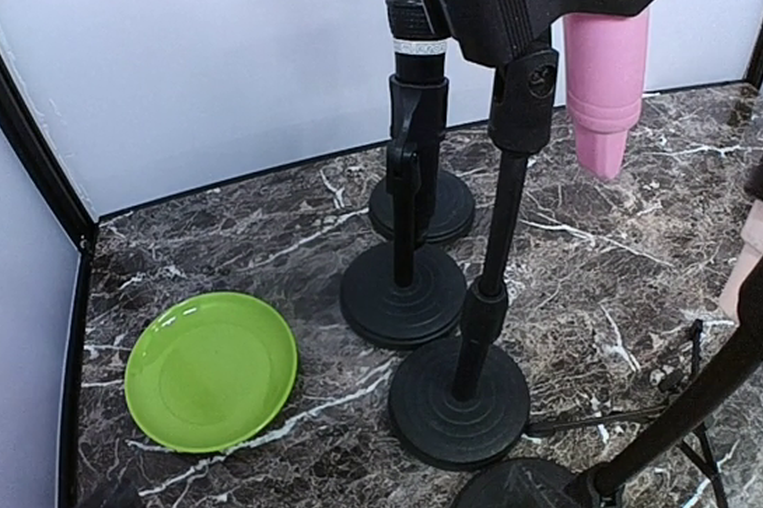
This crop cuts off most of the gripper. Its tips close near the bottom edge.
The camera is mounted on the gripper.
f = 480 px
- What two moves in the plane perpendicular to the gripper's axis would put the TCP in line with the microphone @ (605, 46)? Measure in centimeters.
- The gripper should go 9.5 centimeters right and 9.7 centimeters up.
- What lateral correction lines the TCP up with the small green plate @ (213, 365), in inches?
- 3.4 inches left, more or less.
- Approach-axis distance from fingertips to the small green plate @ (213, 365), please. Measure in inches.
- That'd be 10.0 inches.
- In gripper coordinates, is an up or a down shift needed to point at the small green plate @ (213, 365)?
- Move down.
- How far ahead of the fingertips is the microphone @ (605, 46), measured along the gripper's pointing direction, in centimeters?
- Something like 8.4 centimeters.
